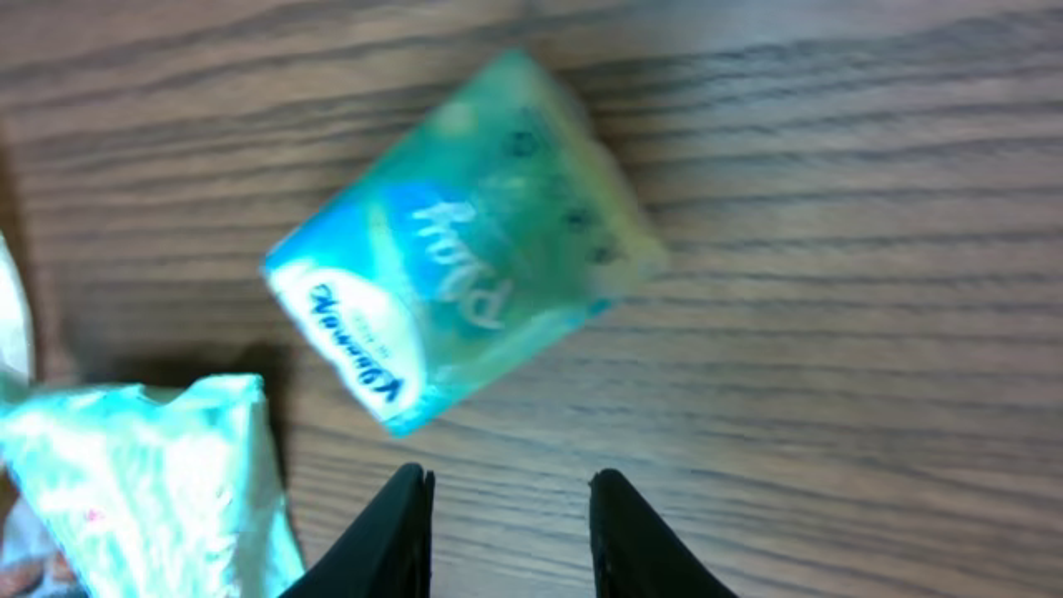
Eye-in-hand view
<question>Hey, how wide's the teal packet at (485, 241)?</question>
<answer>around 4.9 centimeters</answer>
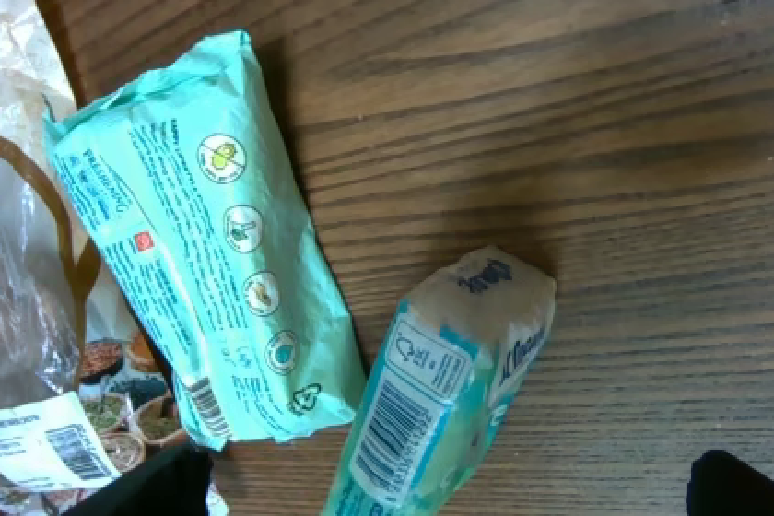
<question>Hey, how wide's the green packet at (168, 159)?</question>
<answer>around 6.1 centimeters</answer>
